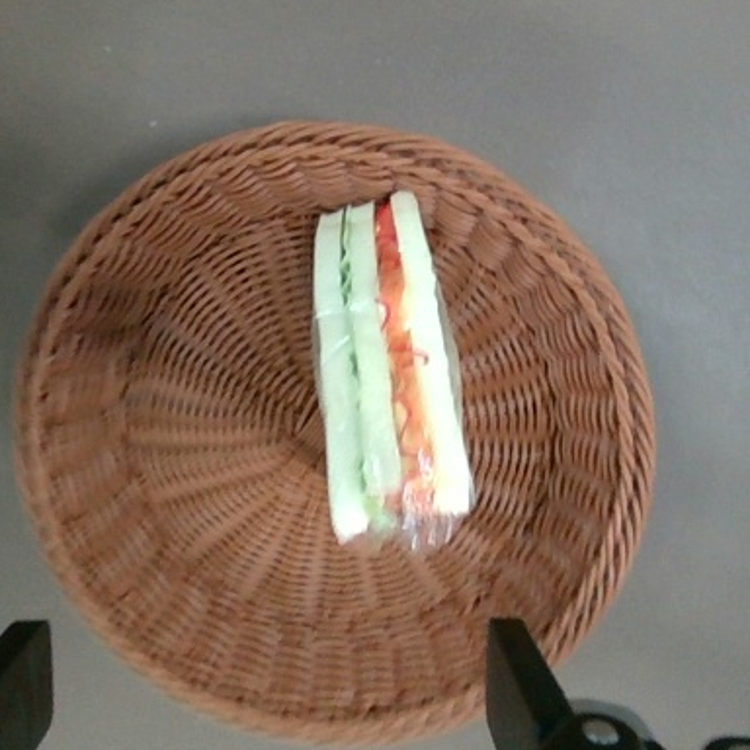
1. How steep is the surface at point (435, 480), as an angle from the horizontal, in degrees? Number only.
33
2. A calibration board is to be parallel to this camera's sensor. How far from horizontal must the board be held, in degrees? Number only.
13
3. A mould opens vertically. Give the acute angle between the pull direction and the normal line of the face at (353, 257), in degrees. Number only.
47
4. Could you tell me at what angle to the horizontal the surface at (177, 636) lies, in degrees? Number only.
54
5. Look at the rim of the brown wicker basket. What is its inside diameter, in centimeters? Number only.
27.2
